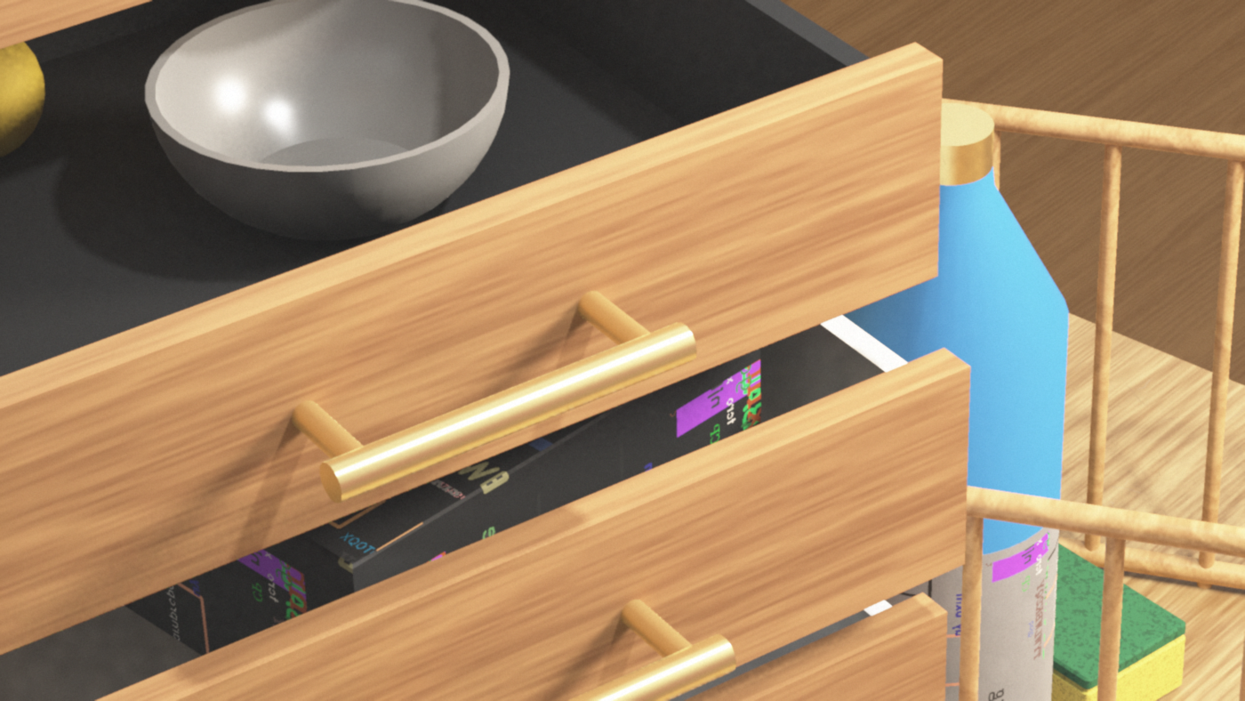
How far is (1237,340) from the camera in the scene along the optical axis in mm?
3438

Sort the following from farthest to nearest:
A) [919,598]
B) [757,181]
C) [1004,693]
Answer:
[1004,693] > [919,598] > [757,181]

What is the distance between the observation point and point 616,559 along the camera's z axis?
1.006 meters

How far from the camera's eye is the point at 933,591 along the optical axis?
1.343 meters

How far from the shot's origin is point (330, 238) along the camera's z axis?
1063 mm

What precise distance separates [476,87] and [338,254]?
17.3cm

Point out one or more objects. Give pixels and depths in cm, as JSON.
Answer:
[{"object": "bowl", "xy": [329, 112], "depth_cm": 112.0}]

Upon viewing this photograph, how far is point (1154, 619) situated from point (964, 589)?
0.796 feet

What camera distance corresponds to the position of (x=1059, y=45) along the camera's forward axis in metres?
3.920

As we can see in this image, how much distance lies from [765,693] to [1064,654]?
1.393 feet

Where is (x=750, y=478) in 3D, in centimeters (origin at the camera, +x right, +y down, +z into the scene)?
(3.5, 3.5, 102.2)

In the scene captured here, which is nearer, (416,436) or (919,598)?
(416,436)

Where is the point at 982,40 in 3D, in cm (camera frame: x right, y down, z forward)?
(38.5, -33.1, 393.4)

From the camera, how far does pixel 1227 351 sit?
4.933 ft

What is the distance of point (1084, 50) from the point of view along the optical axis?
12.829 feet

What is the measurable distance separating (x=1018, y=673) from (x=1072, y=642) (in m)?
0.117

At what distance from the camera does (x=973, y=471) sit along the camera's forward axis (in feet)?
4.310

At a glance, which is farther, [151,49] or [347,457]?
[151,49]
